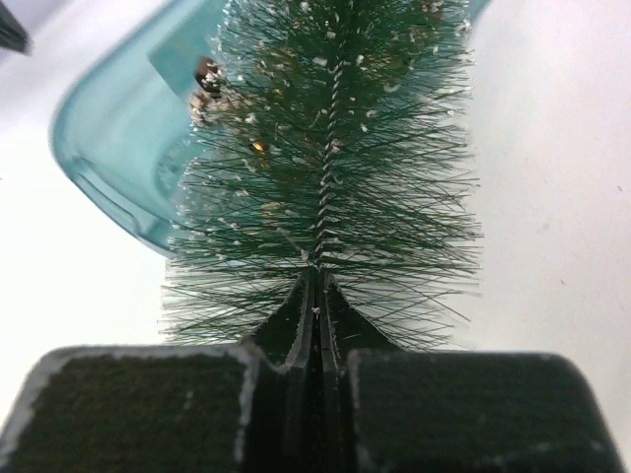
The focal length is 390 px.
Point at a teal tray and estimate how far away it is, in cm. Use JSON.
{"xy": [123, 147], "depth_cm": 34.6}
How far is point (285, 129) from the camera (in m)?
0.17
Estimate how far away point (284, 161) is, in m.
0.17
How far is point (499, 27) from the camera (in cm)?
36.7
